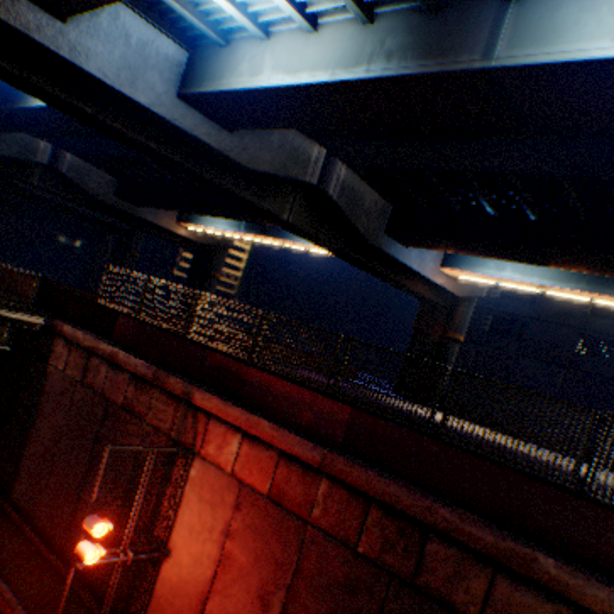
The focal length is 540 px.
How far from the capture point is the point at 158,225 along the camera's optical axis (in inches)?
1846

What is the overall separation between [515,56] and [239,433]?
9.04 meters

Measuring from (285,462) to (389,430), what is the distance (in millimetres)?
2437

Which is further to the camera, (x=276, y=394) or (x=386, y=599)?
(x=276, y=394)

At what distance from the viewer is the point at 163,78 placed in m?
17.4

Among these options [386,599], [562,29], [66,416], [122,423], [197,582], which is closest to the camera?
[386,599]

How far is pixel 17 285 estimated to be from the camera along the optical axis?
21951 mm

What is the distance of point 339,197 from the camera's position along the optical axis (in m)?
23.2

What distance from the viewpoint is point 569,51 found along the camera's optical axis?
938 centimetres

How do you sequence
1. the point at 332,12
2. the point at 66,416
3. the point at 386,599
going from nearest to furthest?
the point at 386,599, the point at 332,12, the point at 66,416

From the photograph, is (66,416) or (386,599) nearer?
(386,599)

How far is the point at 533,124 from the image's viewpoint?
11644 mm

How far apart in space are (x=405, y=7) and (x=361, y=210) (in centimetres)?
1227

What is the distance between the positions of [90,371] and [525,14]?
14.0 m

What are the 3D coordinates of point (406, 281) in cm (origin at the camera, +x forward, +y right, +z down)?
(3003, 562, -123)

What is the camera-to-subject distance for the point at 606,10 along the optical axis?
29.9 ft

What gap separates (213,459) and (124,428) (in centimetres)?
386

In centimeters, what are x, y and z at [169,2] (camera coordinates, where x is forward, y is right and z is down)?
(1525, -332, -746)

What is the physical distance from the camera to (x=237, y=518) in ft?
36.5

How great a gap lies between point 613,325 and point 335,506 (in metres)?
34.7

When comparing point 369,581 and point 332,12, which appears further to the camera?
point 332,12

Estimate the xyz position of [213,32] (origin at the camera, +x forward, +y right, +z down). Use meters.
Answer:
(16.23, -2.40, -7.24)

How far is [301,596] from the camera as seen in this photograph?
9529mm
